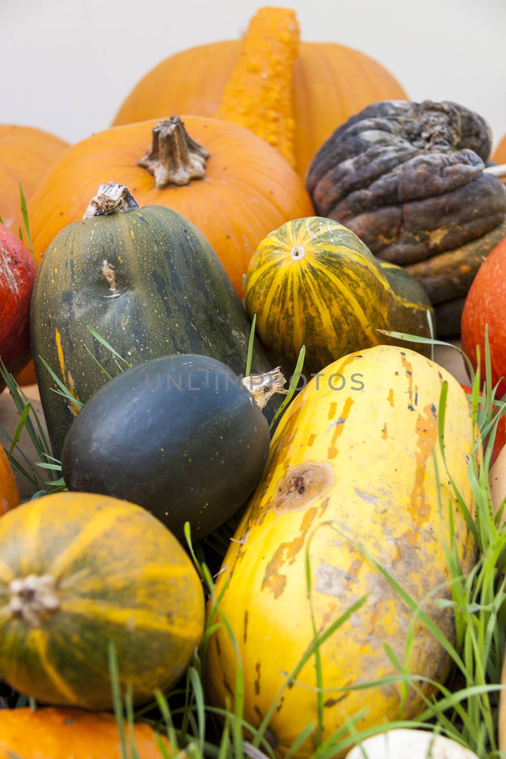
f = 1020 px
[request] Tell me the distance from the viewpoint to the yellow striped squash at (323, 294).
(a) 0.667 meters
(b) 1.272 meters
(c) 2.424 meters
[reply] a
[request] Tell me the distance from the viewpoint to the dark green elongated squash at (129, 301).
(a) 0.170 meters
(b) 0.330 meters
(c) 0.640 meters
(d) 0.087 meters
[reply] c
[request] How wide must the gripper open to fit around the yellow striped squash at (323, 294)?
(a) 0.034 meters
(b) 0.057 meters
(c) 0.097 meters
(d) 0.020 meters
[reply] c
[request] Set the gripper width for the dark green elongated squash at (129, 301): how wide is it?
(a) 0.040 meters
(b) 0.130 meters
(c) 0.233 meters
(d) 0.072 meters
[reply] b
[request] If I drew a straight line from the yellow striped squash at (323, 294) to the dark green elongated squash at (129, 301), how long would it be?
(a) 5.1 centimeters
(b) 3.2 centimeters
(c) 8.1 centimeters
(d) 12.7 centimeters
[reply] d
